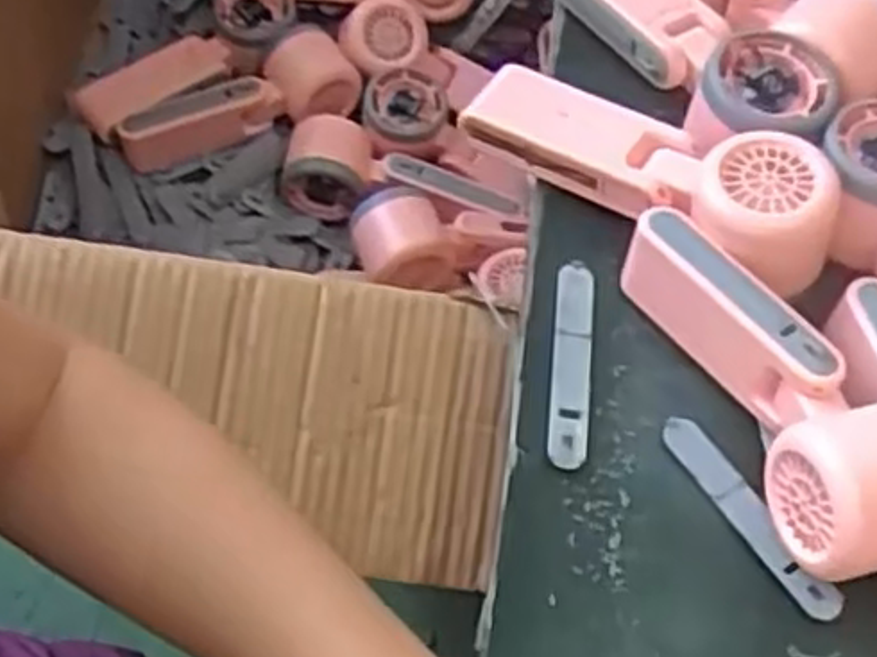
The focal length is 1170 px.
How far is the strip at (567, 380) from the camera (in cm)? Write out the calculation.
Endpoints: (576, 262), (565, 471)
Real size ≈ 8.6 cm
Apparent size = √((576 - 565)² + (471 - 262)²) = 209 px
Depth = focal length · real size / apparent size = 1170 · 8.6 / 209 = 48.1 cm
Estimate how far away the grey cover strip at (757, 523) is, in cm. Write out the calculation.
Endpoints: (667, 420), (836, 619)
Real size ≈ 10.2 cm
Apparent size = √((836 - 667)² + (619 - 420)²) = 261 px
Depth = focal length · real size / apparent size = 1170 · 10.2 / 261 = 45.7 cm
